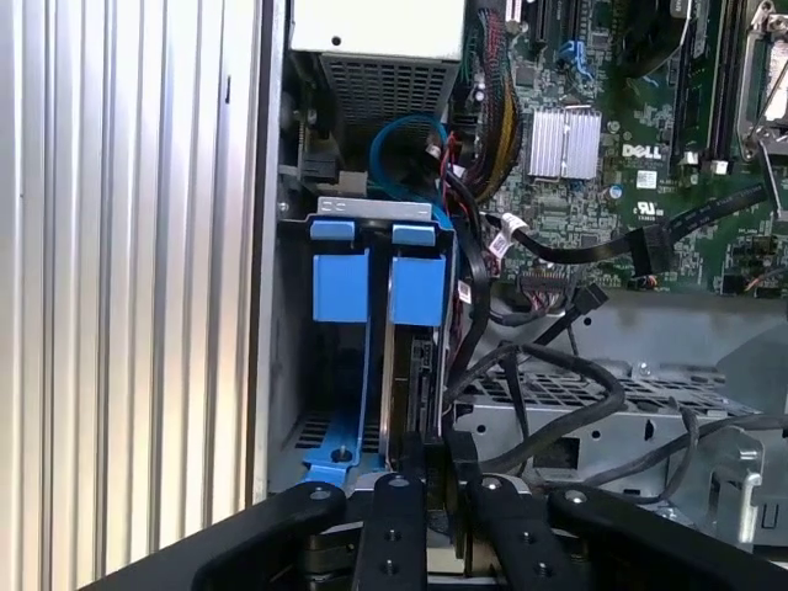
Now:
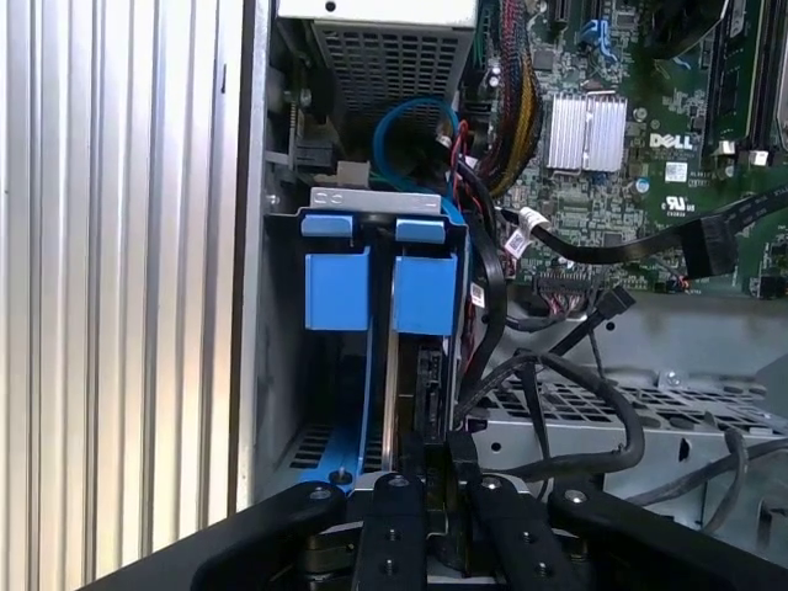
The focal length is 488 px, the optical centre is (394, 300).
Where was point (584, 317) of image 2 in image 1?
[562, 312]
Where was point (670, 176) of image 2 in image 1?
[641, 183]
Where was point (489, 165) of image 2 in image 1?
[475, 174]
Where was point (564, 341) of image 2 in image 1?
[545, 335]
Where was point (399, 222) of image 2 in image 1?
[395, 227]
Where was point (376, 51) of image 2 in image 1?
[374, 77]
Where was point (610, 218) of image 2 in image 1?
[586, 221]
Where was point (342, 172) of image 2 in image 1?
[343, 182]
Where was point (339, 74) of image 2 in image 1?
[340, 94]
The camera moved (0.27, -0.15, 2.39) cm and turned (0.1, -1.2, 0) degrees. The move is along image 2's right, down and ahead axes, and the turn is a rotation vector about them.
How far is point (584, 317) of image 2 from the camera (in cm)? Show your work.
Same point in image 1: (562, 312)
Lens distortion: small
With the camera's turn undone = (562, 312) rotated by (-0.1, 1.2, 0) degrees = (574, 313)
Disparity in x = 574 - 584 = -10 px
Pixels from centre = 574 - 394 = 180 px
Depth = (focal length × move right - pixels from centre × move ahead) / disparity = (488 × 0.27 - 180 × 2.39) / (-10) = (131.76 - 430.2) / (-10) = -298.44 / (-10) = 29.8 cm
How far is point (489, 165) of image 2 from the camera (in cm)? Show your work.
Same point in image 1: (475, 174)
Lens distortion: small
With the camera's turn undone = (475, 174) rotated by (-0.1, 1.2, 0) degrees = (486, 174)
Disparity in y = 174 - 165 = 9 px, too small to triangulate
Depth ≈ 23.4 cm
